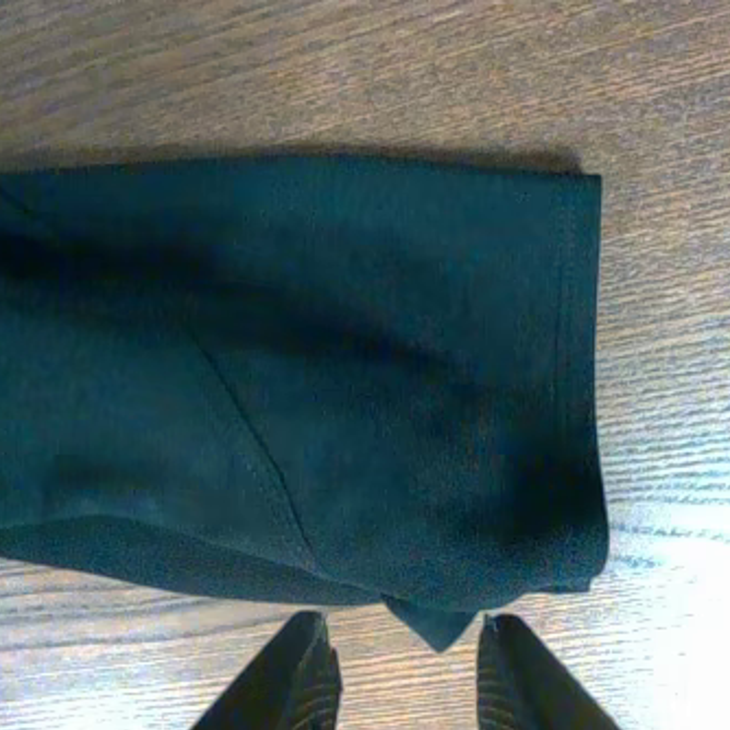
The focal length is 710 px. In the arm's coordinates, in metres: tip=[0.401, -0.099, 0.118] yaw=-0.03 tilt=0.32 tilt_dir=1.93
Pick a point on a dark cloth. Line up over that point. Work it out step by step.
Dark cloth: at (206, 379)
Where the gripper would land: (453, 457)
Error right in the image ≈ -0.074 m
Error up in the image ≈ 0.022 m
Image right, in the arm's axes = (cos(yaw), sin(yaw)) = (cos(-0.03), sin(-0.03)) = (1.000, -0.030)
Image up, in the arm's axes = (-sin(yaw), cos(yaw)) = (0.030, 1.000)
Move = error right * image right + error up * image up = -0.074 * (1.000, -0.030) + 0.022 * (0.030, 1.000) = (-0.073, 0.024) m
New position = tip + move = (0.401, -0.099) + (-0.073, 0.024) = (0.328, -0.075) m
Distance to move = sqrt((-0.073)^2 + 0.024^2) = 0.077 m
Lined up to begin with (within 0.02 m)? 0.077 >= 0.02, so no
